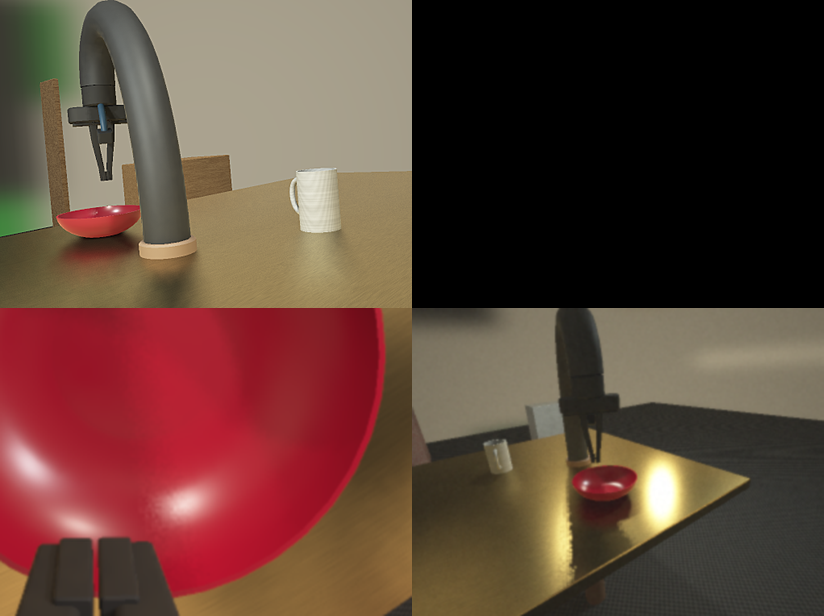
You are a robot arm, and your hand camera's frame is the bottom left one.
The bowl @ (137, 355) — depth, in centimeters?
17.3 centimeters
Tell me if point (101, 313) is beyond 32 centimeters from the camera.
Nope
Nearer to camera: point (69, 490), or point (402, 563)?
Point (69, 490)
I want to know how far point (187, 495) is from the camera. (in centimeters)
18.9 centimeters
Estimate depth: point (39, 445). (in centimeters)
17.0 centimeters
